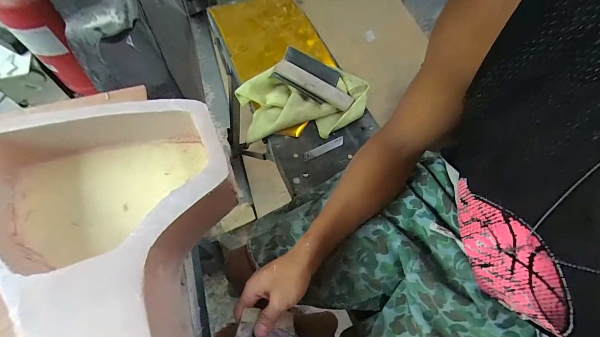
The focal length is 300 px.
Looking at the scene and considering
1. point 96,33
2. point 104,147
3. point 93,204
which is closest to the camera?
point 93,204

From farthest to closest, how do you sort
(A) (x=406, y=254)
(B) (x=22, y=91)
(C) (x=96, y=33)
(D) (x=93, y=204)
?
(B) (x=22, y=91), (C) (x=96, y=33), (D) (x=93, y=204), (A) (x=406, y=254)

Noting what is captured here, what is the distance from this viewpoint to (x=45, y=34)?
1.196 metres

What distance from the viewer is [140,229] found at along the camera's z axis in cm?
38.4

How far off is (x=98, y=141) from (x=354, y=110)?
51.2cm

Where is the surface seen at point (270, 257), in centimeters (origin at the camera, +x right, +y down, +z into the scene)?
(-4.9, 14.6, 49.1)

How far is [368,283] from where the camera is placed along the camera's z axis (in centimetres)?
46.5

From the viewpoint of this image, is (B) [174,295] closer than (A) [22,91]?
Yes

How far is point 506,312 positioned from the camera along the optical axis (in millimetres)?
386

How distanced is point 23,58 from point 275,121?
1.416 m

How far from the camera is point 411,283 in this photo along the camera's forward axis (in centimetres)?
43.1

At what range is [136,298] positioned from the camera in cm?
35.3

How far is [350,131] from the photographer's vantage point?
68.2cm

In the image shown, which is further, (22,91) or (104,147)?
(22,91)

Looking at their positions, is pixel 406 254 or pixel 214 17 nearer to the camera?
pixel 406 254

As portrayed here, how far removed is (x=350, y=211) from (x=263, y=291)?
175 millimetres

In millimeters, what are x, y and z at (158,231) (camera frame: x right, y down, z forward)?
(-181, 81, 382)

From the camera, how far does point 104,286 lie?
0.356 meters

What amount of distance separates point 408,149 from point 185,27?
1.333 meters

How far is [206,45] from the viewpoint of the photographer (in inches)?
66.73

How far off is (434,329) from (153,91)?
0.904m

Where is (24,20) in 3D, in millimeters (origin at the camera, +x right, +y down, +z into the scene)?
(-1065, -570, 1150)

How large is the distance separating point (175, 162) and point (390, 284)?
0.411 meters
